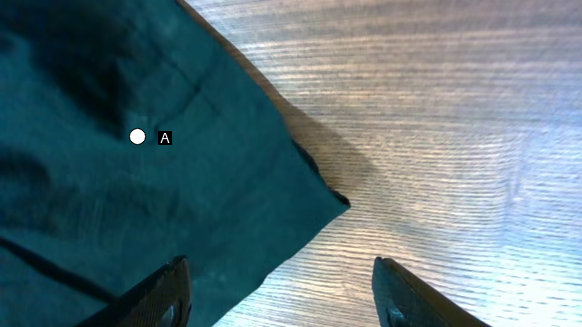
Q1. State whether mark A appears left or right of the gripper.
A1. left

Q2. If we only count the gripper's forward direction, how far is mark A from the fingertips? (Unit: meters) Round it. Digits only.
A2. 0.09

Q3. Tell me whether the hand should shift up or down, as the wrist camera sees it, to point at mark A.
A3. up

